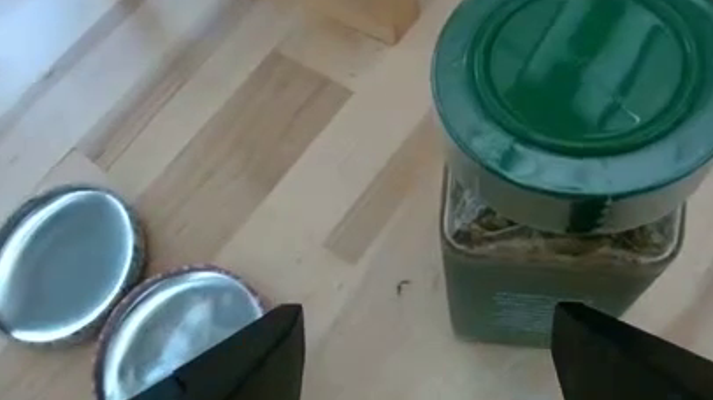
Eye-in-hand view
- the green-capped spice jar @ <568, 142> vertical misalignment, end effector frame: 4 centimeters up
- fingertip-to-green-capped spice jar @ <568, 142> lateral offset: 2 centimeters to the right
